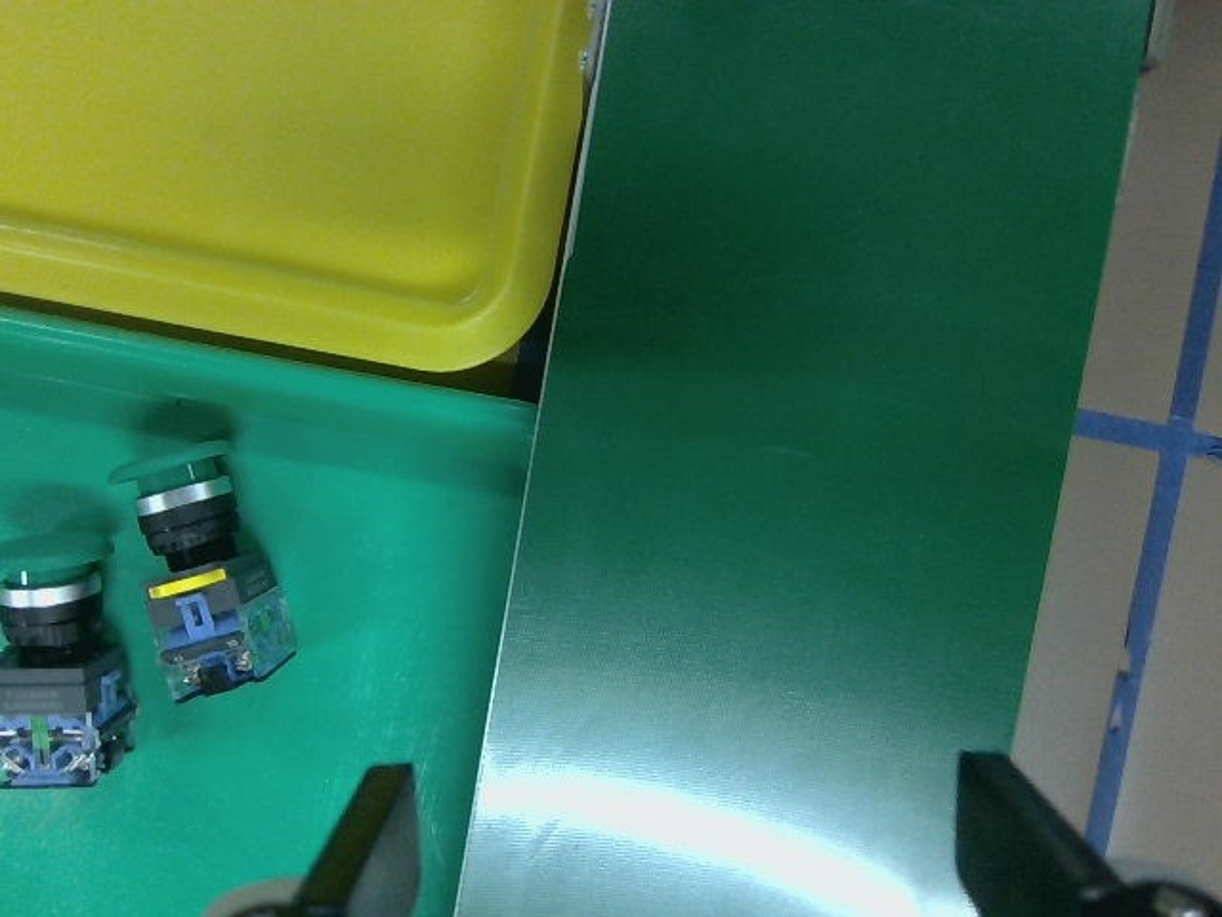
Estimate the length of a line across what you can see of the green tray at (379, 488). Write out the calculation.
Real span ≈ 18.4 cm
Opposite edges: (267, 358), (267, 877)
Span in pixels = 877 - 358 = 519 px
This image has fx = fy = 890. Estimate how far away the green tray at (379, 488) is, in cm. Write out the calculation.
Distance from the camera = focal length · real span / span in pixels = 890 · 18.4 / 519 = 31.6 cm
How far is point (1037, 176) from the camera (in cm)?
24.5
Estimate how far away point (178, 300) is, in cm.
27.5
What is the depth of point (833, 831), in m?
0.252
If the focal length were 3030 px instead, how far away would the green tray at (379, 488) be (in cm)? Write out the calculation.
Distance from the camera = focal length · real span / span in pixels = 3030 · 18.4 / 519 = 107.4 cm
